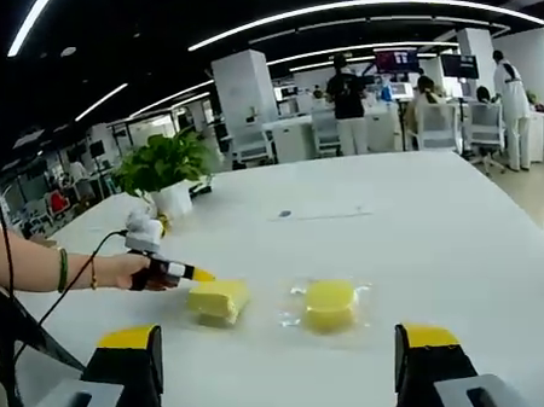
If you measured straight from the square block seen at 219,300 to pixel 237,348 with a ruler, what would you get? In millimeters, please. 89 millimeters.
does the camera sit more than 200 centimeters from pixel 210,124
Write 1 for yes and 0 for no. 1
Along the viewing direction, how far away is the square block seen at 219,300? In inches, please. 15.7 inches.
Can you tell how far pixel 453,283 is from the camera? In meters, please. 0.340 meters.
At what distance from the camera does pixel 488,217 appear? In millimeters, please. 462 millimeters.
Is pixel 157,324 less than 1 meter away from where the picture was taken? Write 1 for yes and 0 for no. 1
